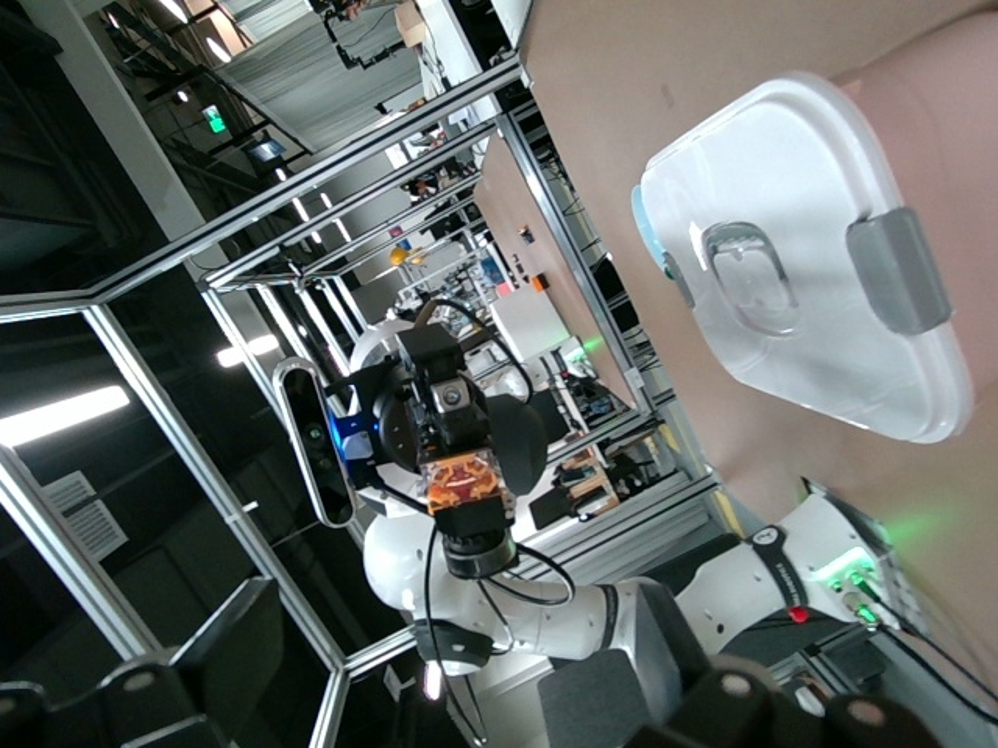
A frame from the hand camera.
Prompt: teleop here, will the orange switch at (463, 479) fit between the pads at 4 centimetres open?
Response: yes

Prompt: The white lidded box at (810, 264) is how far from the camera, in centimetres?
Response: 37.8 centimetres

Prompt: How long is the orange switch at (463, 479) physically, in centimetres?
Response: 3.7 centimetres

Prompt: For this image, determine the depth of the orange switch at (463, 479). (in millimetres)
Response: 315 millimetres

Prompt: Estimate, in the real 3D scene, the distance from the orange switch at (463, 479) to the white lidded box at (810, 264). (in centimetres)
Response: 25.5 centimetres

